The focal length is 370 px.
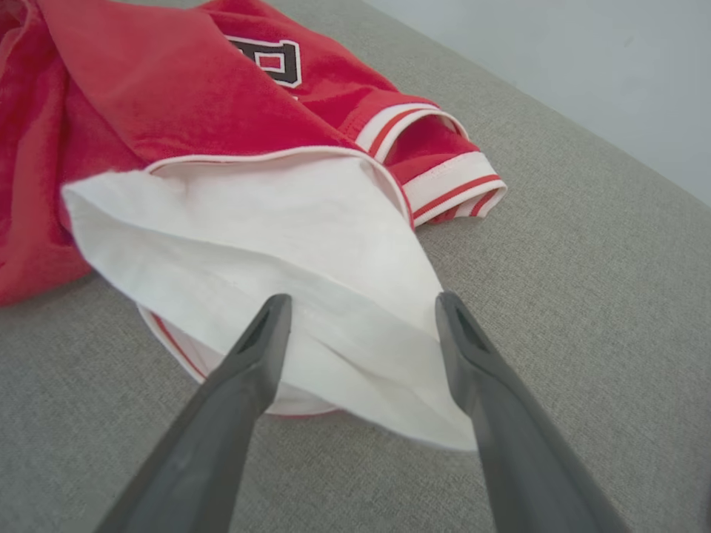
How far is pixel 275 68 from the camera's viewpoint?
183 mm

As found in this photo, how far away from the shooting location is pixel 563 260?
0.196m

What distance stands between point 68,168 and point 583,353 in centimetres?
25.0

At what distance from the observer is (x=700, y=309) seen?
0.645 feet

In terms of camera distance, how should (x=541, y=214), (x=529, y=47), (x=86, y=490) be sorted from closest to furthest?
(x=86, y=490) → (x=541, y=214) → (x=529, y=47)

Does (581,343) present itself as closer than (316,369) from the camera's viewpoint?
No

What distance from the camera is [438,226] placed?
0.193m

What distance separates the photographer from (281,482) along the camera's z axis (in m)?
0.134

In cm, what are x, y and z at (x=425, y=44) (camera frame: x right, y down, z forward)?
(6.5, -20.6, 32.8)

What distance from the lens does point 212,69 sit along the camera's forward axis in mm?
140

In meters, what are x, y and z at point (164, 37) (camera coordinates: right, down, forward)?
(-0.081, -0.097, 0.154)

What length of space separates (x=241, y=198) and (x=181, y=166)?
0.082 feet

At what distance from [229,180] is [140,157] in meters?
0.053

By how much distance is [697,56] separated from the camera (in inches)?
12.68

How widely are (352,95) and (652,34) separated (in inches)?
14.84

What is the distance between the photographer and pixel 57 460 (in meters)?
0.134

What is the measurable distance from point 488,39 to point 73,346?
0.512 meters

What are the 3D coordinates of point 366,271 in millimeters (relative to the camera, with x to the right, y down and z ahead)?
(3, 1, 109)

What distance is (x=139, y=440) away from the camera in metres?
0.138

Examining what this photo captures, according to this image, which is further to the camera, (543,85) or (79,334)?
(543,85)

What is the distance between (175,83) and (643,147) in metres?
0.484

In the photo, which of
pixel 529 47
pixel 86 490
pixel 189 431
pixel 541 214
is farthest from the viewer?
pixel 529 47

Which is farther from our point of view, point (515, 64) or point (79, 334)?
point (515, 64)
